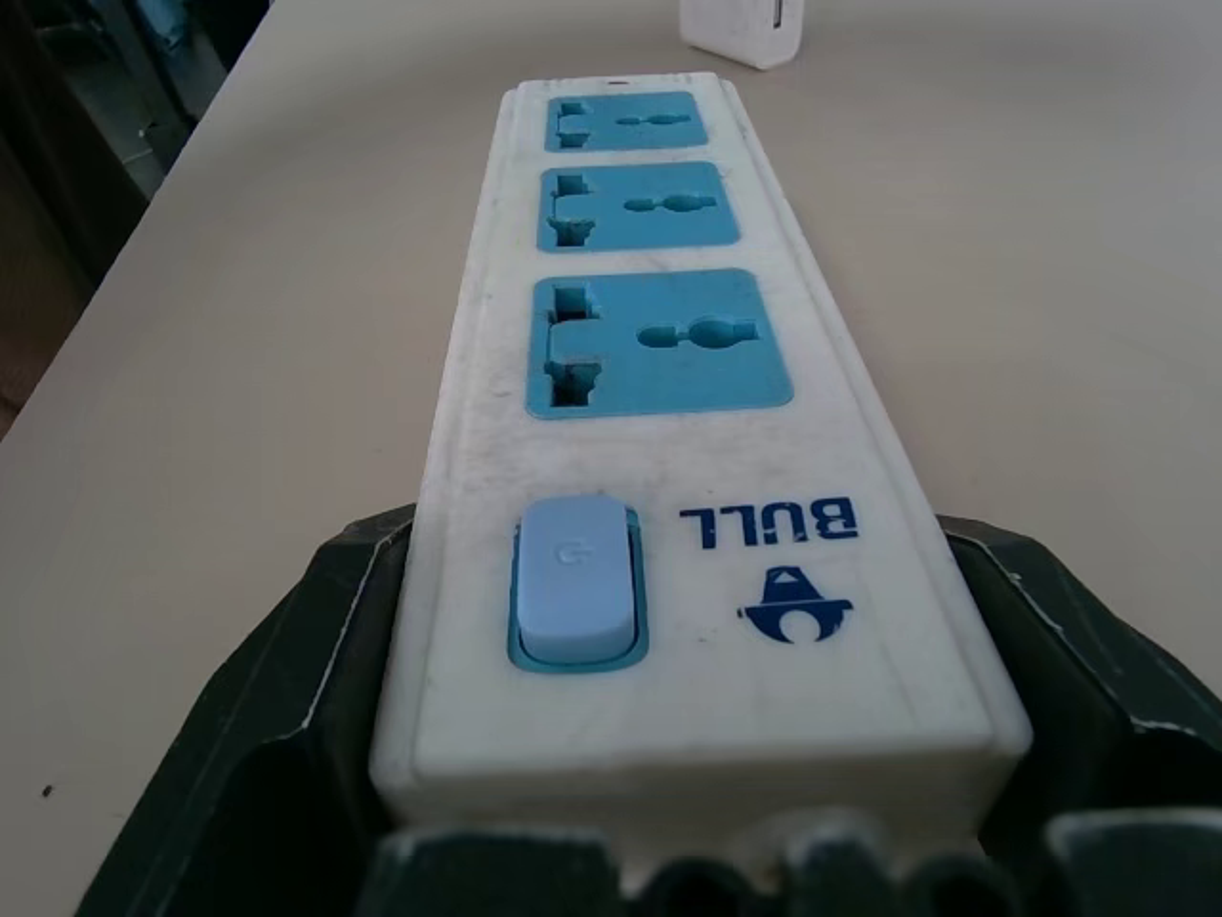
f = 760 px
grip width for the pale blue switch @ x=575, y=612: 0.4 inches
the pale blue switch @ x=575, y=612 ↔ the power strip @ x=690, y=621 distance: 0.4 inches
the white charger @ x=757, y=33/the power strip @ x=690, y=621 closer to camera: the power strip
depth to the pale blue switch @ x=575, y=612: 2.6 inches
